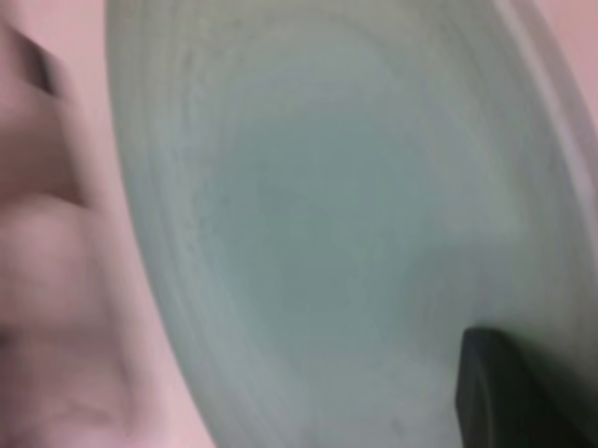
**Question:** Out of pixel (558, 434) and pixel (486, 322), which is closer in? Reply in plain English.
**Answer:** The closer one is pixel (558, 434).

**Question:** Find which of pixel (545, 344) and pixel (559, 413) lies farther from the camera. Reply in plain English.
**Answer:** Pixel (545, 344), it's more distant.

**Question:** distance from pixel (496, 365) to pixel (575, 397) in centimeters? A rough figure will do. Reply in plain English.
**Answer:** 2 centimetres or so.

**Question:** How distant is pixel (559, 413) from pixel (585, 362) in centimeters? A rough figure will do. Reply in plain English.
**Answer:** 2 centimetres or so.

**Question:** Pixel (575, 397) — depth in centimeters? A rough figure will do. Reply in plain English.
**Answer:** The depth is 11 centimetres.

